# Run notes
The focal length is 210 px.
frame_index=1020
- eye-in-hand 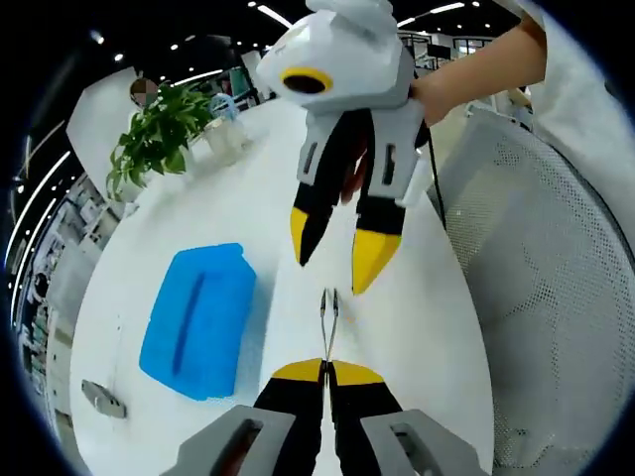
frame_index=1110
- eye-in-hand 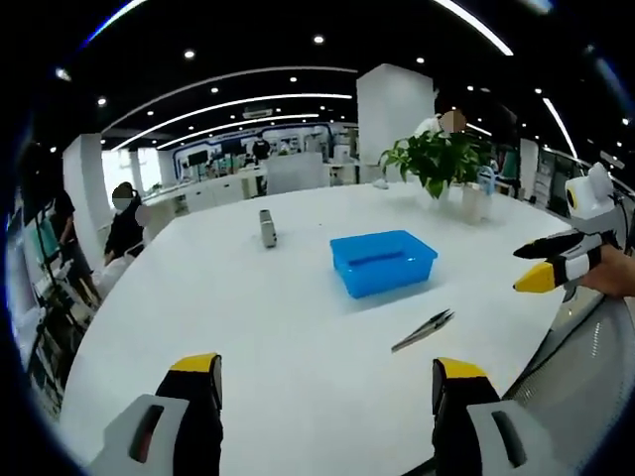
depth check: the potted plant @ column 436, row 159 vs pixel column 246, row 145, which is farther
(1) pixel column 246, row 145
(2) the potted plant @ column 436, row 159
1
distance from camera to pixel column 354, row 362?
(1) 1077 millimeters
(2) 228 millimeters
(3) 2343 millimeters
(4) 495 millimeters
2
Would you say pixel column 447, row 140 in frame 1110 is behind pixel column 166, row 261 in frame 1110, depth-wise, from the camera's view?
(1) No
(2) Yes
2
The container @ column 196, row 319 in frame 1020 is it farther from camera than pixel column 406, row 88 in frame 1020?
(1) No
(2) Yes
2
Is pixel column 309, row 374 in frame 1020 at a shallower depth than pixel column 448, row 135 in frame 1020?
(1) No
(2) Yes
2
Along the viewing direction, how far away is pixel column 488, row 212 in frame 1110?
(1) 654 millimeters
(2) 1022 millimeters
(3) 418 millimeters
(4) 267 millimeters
1
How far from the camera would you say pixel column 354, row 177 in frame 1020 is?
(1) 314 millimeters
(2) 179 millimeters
2
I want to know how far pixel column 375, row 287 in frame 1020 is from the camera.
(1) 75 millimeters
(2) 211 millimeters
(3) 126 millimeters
2
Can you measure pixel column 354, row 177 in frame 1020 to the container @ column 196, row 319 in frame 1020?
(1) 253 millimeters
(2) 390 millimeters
1
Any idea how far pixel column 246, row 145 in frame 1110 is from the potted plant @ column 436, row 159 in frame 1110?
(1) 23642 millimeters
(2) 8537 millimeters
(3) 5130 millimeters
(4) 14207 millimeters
3
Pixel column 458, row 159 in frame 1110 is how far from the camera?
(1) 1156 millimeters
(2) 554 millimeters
2
